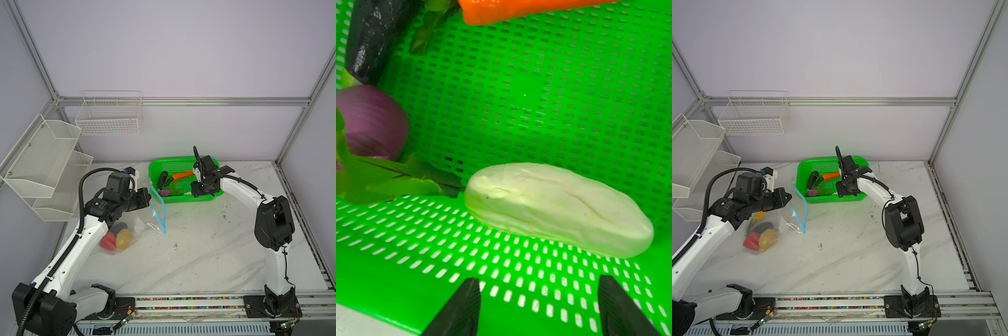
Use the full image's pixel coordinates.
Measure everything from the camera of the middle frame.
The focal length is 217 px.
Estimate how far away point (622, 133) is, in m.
0.179
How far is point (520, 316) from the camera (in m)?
0.107
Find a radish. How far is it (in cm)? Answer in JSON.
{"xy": [559, 207], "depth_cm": 13.9}
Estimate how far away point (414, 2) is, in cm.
17.7
